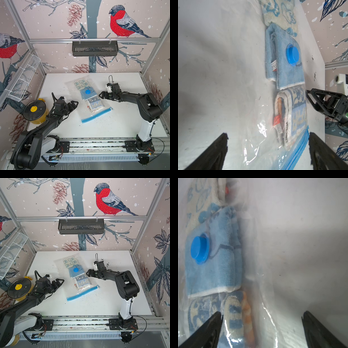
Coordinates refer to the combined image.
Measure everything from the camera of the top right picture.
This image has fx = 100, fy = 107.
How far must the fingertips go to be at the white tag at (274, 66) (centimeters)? 14.9 centimeters
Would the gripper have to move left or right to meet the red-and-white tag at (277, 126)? Right
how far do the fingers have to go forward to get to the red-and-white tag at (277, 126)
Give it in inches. 3.7 inches
